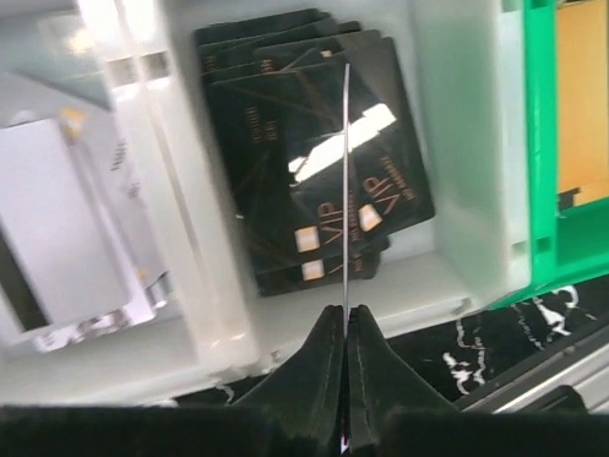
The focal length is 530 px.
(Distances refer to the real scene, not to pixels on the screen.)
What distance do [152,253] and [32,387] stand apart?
0.078m

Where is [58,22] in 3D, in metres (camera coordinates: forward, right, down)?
(0.219, -0.096, -0.080)

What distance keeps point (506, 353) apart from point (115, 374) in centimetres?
22.3

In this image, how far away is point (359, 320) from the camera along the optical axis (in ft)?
0.421

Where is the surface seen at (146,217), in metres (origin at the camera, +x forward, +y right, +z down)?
(0.235, -0.067, -0.004)

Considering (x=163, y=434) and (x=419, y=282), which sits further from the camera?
(x=419, y=282)

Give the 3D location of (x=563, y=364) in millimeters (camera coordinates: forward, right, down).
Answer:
(328, 169, 89)

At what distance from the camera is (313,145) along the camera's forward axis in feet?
0.752

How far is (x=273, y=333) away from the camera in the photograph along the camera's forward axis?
0.239 metres

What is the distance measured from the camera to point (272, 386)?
0.291 ft

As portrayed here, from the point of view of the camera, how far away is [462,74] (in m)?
0.201

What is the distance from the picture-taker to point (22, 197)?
22.7 cm

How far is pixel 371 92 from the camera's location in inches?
8.89

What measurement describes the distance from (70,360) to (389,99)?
7.25 inches

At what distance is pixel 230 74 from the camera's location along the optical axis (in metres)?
0.218

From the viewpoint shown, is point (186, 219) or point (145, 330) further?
point (145, 330)

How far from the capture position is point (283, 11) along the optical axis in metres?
0.229

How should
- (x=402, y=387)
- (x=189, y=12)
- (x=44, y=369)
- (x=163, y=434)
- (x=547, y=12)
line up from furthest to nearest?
1. (x=44, y=369)
2. (x=189, y=12)
3. (x=547, y=12)
4. (x=402, y=387)
5. (x=163, y=434)

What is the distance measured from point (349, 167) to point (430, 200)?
0.043 meters

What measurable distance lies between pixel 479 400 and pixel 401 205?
0.524ft

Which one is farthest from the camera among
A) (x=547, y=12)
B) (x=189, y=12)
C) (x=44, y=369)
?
(x=44, y=369)

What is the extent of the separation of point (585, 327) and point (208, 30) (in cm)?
27.8

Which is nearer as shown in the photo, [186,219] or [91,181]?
[186,219]
